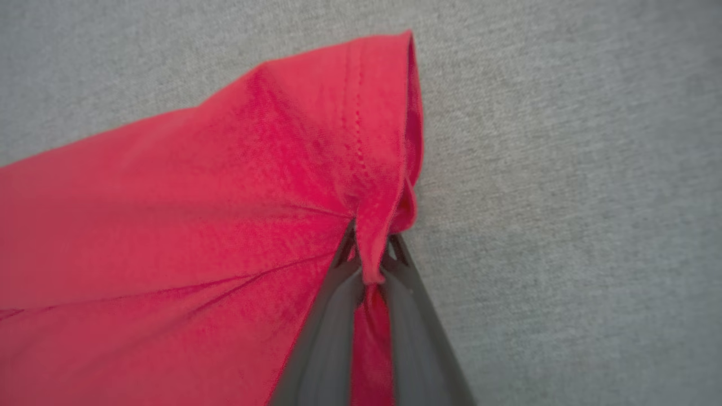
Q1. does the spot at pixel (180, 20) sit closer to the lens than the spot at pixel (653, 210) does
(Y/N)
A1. N

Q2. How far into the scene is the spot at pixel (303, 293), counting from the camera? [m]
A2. 0.101 m

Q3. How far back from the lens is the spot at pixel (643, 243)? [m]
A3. 0.087 m

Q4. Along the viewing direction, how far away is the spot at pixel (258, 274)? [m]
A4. 0.105 m

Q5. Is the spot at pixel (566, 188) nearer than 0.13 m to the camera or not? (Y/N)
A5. Y

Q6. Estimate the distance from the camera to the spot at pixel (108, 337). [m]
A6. 0.114 m

